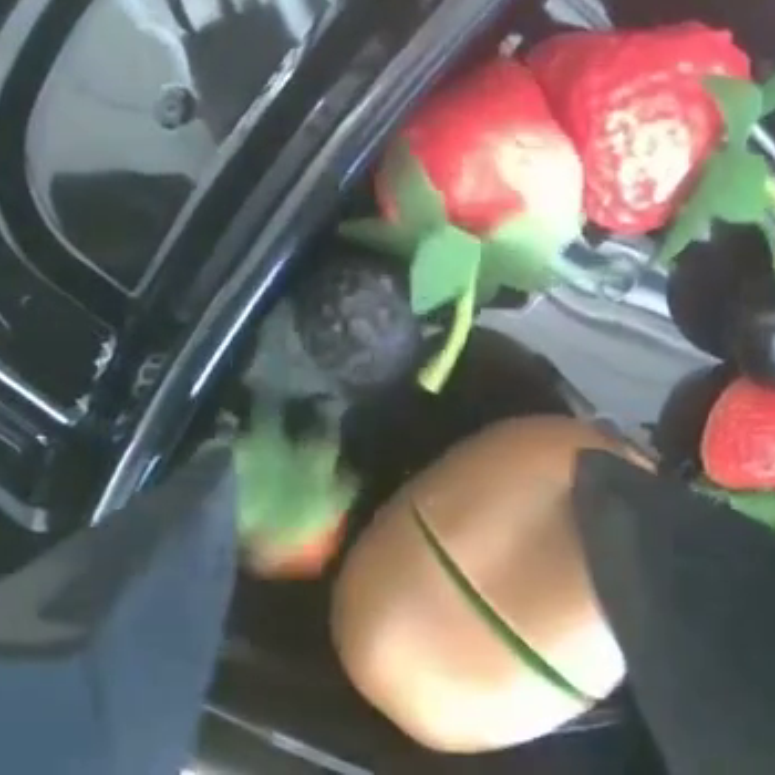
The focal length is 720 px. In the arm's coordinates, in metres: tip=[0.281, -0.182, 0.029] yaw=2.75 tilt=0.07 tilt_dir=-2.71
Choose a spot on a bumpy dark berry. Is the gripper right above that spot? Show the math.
Bumpy dark berry: at (350, 322)
Where the gripper would land: (390, 436)
Error right in the picture ≈ -0.008 m
Error up in the picture ≈ 0.026 m
Picture right, in the arm's axes = (cos(yaw), sin(yaw)) = (cos(2.75), sin(2.75)) = (-0.924, 0.382)
Picture up, in the arm's axes = (-sin(yaw), cos(yaw)) = (-0.382, -0.924)
Move = error right * picture right + error up * picture up = -0.008 * (-0.924, 0.382) + 0.026 * (-0.382, -0.924) = (-0.003, -0.027) m
New position = tip + move = (0.281, -0.182) + (-0.003, -0.027) = (0.278, -0.209) m
Distance to move = sqrt((-0.003)^2 + (-0.027)^2) = 0.027 m
Lined up (within 0.02 m)? 0.027 >= 0.02, so no
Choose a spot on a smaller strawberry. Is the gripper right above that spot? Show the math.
Smaller strawberry: at (767, 441)
Where the gripper would land: (390, 436)
Error right in the picture ≈ 0.069 m
Error up in the picture ≈ -0.001 m
Picture right, in the arm's axes = (cos(yaw), sin(yaw)) = (cos(2.75), sin(2.75)) = (-0.924, 0.382)
Picture up, in the arm's axes = (-sin(yaw), cos(yaw)) = (-0.382, -0.924)
Move = error right * picture right + error up * picture up = 0.069 * (-0.924, 0.382) + (-0.001) * (-0.382, -0.924) = (-0.063, 0.027) m
New position = tip + move = (0.281, -0.182) + (-0.063, 0.027) = (0.218, -0.155) m
Distance to move = sqrt((-0.063)^2 + 0.027^2) = 0.069 m
Lined up (within 0.02 m)? 0.069 >= 0.02, so no
